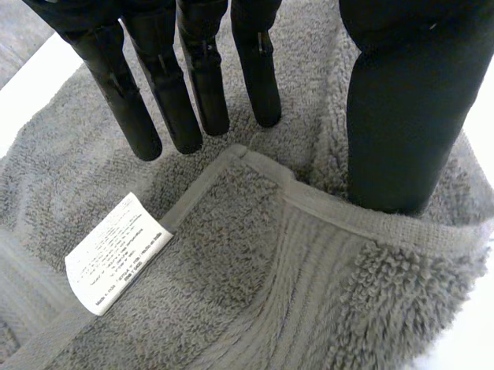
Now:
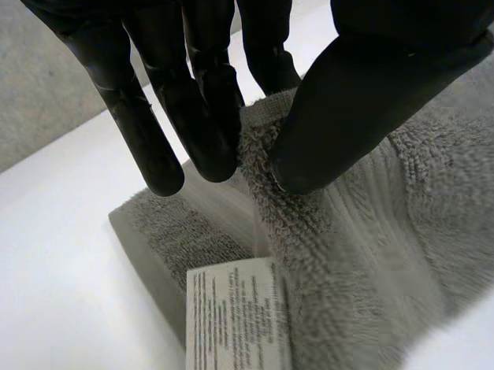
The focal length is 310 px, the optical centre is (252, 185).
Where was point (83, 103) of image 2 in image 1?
out of view
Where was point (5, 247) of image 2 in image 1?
out of view
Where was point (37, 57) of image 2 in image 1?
out of view
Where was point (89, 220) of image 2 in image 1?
out of view
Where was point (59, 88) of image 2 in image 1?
out of view
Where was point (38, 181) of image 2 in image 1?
out of view
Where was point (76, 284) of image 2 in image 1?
out of view
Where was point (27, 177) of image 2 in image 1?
out of view
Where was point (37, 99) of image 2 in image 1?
out of view
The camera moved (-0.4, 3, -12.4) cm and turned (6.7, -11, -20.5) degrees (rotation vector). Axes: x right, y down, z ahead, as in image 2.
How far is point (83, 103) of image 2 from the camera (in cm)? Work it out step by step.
Match in image 1: out of view, so can't triangulate
Depth ≈ 60.1 cm
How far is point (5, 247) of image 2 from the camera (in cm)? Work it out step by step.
Match in image 1: out of view, so can't triangulate
Depth ≈ 35.9 cm
